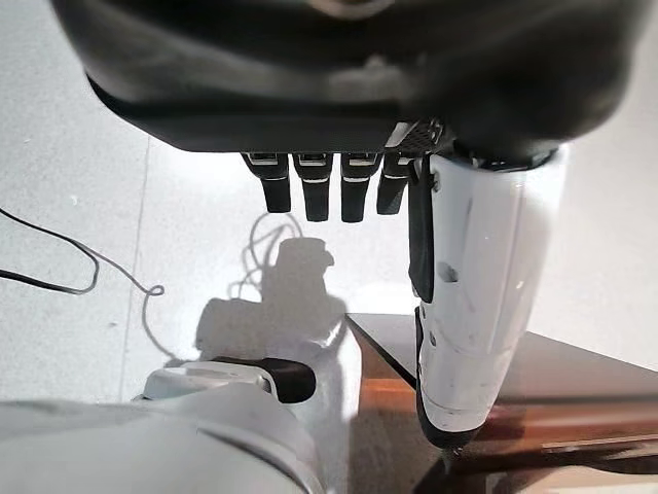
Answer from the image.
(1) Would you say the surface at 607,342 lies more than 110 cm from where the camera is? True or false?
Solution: false
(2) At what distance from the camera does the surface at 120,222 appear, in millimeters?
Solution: 562 mm or so.
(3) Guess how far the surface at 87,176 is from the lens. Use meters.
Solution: 0.565 m or so.
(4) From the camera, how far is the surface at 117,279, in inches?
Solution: It's roughly 21.6 in from the lens.
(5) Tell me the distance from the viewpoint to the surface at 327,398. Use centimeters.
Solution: 56.8 cm or so.
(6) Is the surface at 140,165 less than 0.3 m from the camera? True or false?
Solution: false
